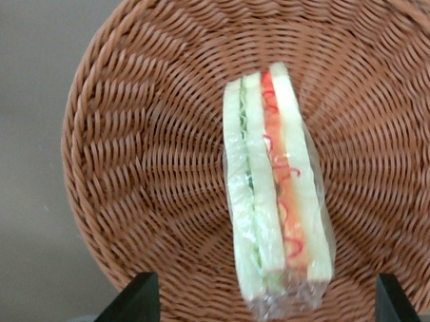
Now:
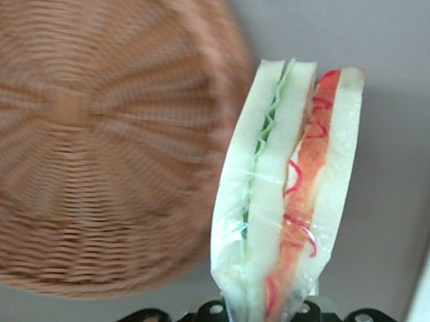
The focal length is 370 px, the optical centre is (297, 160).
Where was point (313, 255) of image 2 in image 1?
moved
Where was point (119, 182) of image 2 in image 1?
hidden
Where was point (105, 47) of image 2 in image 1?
[331, 117]
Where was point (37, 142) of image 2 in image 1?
hidden
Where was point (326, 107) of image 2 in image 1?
moved
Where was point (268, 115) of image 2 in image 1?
moved
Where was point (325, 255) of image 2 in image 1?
moved
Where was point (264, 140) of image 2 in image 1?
moved
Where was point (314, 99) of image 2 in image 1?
moved
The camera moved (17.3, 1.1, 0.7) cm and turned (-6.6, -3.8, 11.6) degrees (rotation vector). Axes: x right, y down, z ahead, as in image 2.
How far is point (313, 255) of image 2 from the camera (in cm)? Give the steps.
Same point in image 1: it moved, so can't triangulate
Depth by eye ≈ 12.1 cm
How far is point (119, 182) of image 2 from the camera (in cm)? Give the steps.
Same point in image 1: hidden, so can't triangulate
Depth by eye ≈ 30.3 cm
